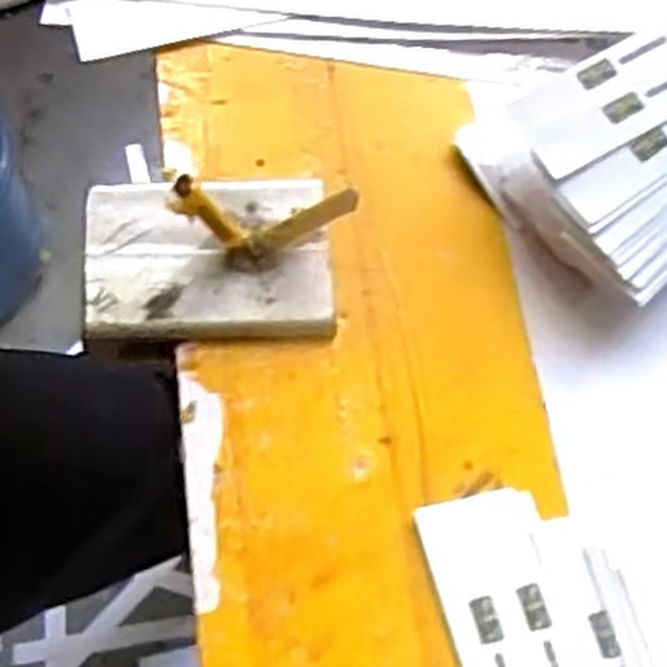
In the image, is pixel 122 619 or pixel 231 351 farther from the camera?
pixel 122 619

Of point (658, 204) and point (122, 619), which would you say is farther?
point (122, 619)

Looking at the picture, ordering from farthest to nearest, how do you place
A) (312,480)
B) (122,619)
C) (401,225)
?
1. (122,619)
2. (401,225)
3. (312,480)

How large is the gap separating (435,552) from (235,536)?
2.31 inches

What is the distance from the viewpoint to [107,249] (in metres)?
0.315

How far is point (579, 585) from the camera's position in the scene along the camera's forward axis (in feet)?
0.976

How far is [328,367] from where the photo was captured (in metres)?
0.315

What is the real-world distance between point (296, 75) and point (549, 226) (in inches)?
4.27

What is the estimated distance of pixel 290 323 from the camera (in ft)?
1.037

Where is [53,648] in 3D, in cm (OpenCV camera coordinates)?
(-27.6, 30.7, 95.6)

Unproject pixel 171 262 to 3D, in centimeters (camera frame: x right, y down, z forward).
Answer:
(-5.4, -2.4, 31.7)

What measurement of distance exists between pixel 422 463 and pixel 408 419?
0.047ft

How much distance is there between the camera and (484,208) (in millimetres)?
344

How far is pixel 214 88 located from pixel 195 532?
0.161m

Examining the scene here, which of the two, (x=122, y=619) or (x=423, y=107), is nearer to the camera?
(x=423, y=107)

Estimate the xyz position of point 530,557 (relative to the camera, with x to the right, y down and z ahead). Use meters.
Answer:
(0.056, 0.064, 0.298)

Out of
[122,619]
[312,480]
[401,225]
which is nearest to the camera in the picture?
[312,480]

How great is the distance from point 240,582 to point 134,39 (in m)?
0.200

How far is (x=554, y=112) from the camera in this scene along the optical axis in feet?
1.086

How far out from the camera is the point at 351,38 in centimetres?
36.5

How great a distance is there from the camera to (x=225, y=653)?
0.279m

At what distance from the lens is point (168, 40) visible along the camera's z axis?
35.7cm

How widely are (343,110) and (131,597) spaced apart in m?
0.742
